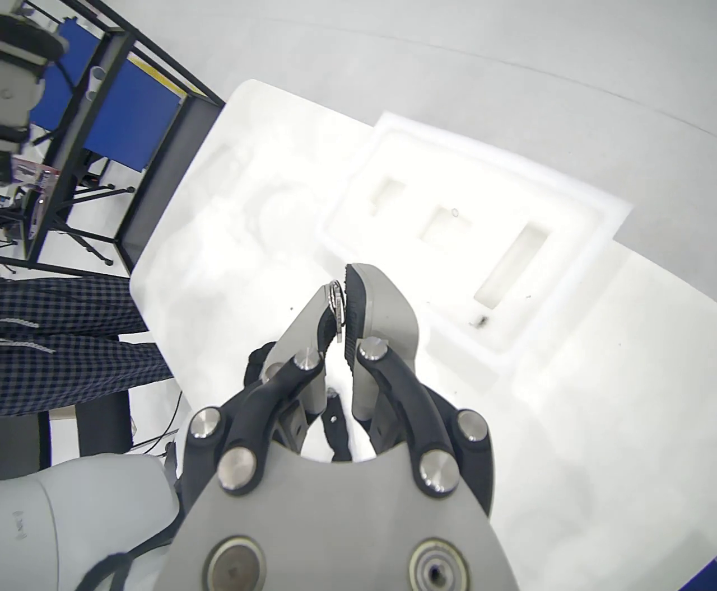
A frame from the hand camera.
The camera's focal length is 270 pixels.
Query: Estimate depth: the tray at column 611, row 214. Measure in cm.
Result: Approximately 23.0 cm.
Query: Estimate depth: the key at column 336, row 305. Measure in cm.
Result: Approximately 10.9 cm.
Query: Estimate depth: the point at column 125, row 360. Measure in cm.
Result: Approximately 79.4 cm.
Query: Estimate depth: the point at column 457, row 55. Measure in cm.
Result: Approximately 104.9 cm.
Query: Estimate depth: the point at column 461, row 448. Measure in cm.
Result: Approximately 6.2 cm.
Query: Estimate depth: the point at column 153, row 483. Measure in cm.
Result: Approximately 45.1 cm.
